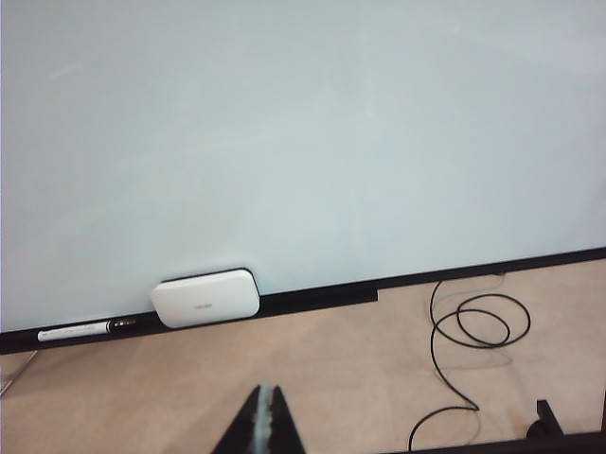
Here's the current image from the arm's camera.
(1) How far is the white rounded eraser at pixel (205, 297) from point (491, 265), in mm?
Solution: 339
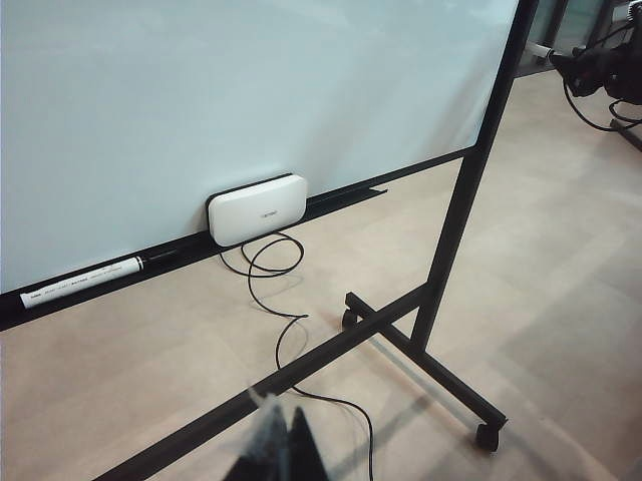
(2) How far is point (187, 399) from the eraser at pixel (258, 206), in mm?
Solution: 771
